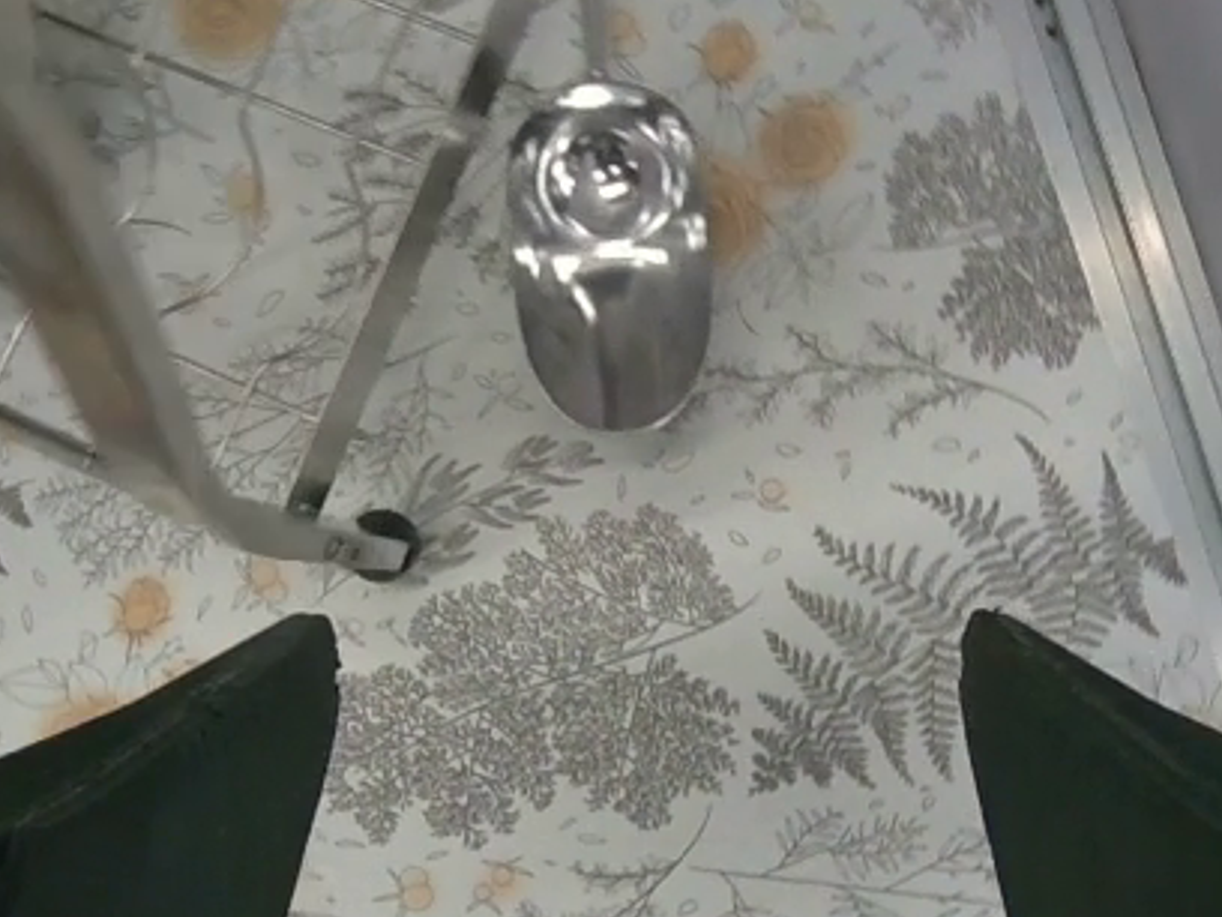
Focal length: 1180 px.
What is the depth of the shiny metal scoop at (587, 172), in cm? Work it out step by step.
Physical size ≈ 5.6 cm
Endpoints: (510, 181), (697, 161)
Apparent size = √((697 − 510)² + (181 − 161)²) = 188 px
Depth = focal length × physical size / apparent size = 1180 × 5.6 / 188 = 35.1 cm
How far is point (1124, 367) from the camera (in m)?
0.38
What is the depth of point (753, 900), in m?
0.39
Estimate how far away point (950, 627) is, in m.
0.38
